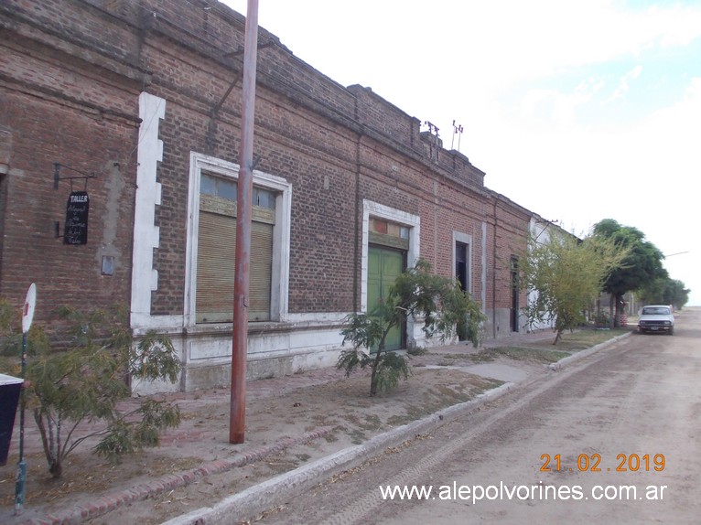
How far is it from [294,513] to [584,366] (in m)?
12.3

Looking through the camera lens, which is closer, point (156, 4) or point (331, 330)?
point (156, 4)

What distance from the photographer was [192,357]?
8.37 meters

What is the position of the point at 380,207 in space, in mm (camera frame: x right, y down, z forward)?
(766, -1425, 13500)

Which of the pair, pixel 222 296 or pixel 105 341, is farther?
pixel 222 296

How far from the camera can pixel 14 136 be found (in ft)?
20.8

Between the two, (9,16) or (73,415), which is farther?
(9,16)

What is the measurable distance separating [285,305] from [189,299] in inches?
91.6

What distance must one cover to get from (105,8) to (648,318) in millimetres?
30162

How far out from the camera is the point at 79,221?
672 centimetres

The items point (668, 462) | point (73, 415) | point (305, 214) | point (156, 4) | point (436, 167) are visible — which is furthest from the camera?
point (436, 167)

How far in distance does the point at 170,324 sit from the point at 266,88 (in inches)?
187

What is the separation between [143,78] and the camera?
305 inches

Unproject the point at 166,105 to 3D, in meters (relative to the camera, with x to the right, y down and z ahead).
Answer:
(-2.86, -2.44, 8.15)

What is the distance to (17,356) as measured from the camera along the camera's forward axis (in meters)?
4.30

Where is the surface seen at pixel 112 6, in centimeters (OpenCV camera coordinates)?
(-350, -375, 769)

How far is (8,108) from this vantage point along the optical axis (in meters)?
6.29

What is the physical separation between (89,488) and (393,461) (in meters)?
3.13

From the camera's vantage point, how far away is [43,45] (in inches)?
258

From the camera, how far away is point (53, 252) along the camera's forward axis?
6.68m

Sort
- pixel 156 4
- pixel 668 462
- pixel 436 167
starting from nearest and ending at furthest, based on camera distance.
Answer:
pixel 668 462
pixel 156 4
pixel 436 167

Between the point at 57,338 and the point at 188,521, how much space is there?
12.5ft

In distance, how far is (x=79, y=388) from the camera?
3.79 m
